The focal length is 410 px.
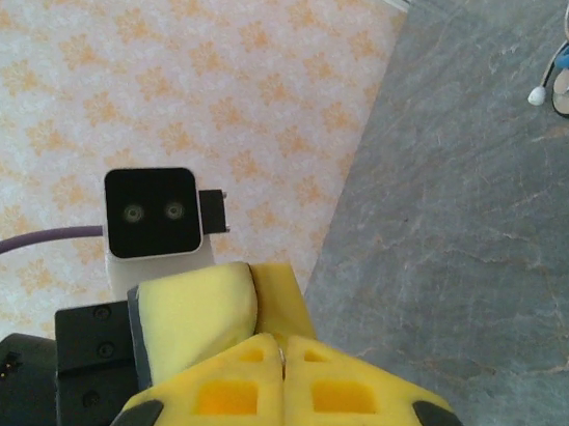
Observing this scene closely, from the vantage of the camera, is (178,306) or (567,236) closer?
(178,306)

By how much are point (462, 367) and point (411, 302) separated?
0.092 metres

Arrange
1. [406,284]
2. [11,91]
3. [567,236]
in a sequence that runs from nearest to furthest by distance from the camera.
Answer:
[567,236]
[406,284]
[11,91]

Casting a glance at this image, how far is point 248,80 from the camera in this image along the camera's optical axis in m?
0.688

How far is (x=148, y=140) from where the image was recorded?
0.660 m

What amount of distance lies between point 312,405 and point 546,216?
0.929ft

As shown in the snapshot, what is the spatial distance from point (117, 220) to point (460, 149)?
0.340m

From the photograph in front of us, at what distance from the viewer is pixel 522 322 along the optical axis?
271 mm

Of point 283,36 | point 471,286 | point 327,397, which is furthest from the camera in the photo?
point 283,36

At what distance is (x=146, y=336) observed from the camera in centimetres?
10.8

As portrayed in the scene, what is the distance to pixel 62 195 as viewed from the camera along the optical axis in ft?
2.091

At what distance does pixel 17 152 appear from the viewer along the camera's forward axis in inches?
24.29

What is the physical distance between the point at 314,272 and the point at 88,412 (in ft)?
1.721

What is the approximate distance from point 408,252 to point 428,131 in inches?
5.85

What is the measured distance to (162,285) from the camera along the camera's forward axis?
112 mm

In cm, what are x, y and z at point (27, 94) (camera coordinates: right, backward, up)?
(-39.3, -61.3, 18.1)

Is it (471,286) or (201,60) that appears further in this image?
(201,60)

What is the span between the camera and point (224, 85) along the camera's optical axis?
26.77 inches

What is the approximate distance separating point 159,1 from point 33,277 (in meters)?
0.483

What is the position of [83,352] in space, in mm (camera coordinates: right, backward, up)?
(-75, -152, -52)

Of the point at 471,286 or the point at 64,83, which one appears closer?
the point at 471,286

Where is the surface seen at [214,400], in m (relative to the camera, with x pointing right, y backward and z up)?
(-0.012, -0.073, -0.033)

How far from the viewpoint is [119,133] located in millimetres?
649
